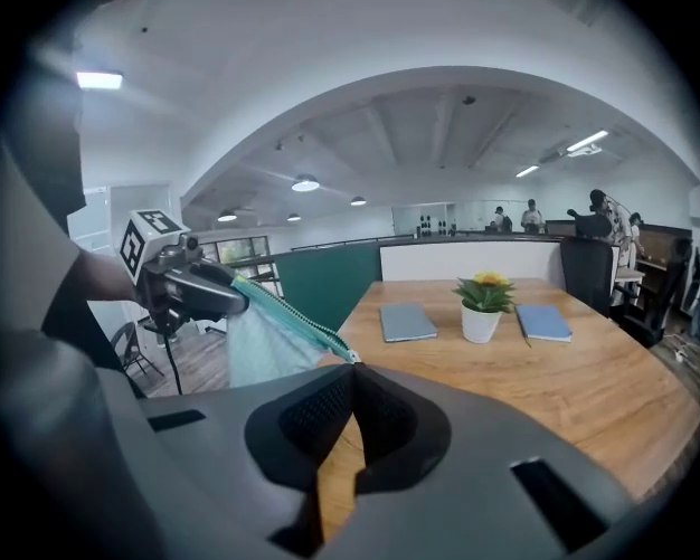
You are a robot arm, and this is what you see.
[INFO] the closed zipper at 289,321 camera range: 18 centimetres
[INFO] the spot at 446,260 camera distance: 83 centimetres
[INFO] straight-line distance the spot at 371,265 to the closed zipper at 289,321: 88 centimetres
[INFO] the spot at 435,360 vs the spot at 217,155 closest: the spot at 435,360
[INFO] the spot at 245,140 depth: 119 centimetres
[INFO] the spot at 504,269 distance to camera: 72 centimetres
